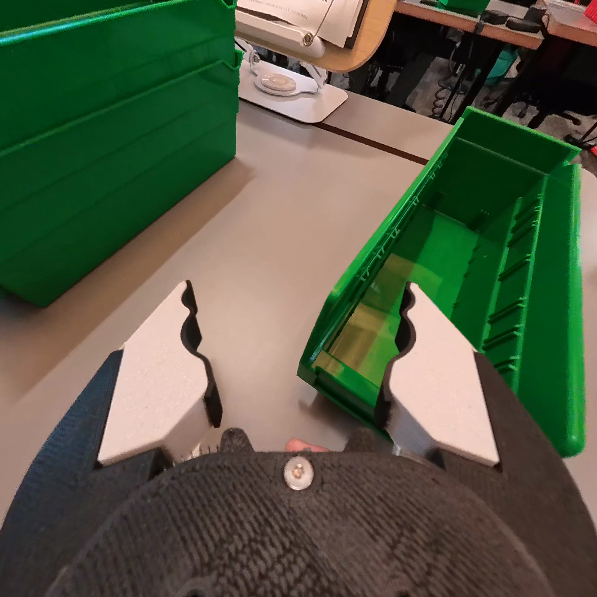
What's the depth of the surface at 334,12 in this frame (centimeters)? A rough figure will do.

about 28cm

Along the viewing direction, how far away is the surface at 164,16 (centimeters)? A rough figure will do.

about 17cm

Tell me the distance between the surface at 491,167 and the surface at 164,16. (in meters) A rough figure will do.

about 0.31m

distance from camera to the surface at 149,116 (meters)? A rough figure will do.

about 0.20m

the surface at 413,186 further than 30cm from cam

no

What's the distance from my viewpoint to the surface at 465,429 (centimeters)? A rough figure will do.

about 6cm

